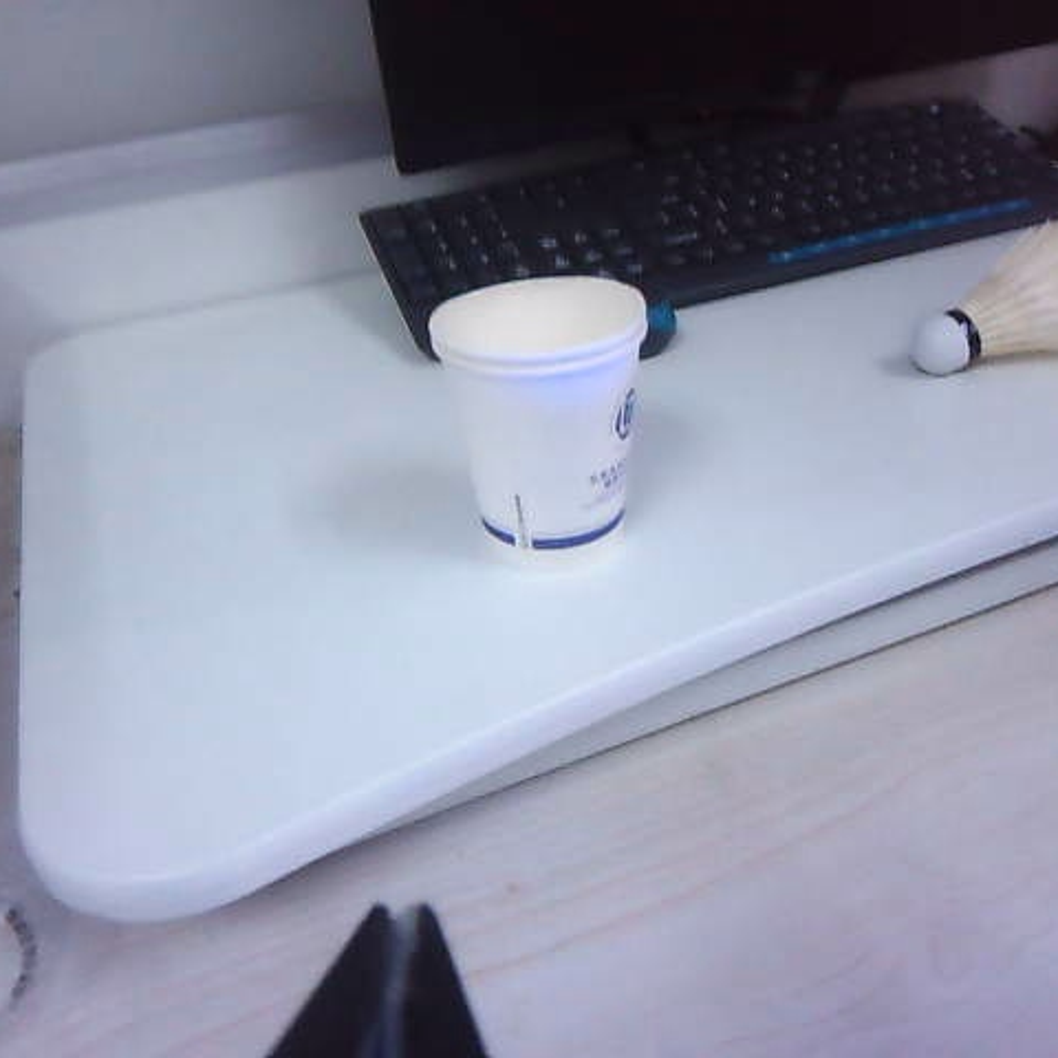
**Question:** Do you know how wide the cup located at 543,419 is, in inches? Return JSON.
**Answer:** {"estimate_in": 2.4}

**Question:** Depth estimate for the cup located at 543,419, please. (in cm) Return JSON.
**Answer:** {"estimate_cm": 32.5}

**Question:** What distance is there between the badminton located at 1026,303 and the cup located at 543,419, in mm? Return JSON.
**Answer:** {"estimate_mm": 269}

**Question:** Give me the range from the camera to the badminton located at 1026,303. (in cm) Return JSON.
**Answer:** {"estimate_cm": 45.7}

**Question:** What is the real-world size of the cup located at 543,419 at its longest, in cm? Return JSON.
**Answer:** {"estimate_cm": 9.6}

